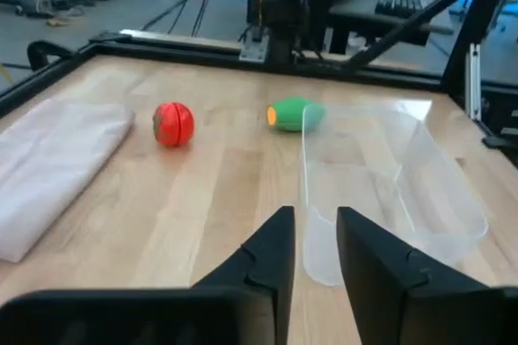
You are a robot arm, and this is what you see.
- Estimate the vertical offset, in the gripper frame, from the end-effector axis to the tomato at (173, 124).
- 28mm down
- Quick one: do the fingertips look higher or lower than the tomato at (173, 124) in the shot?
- lower
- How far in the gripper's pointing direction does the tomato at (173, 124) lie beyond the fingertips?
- about 285mm
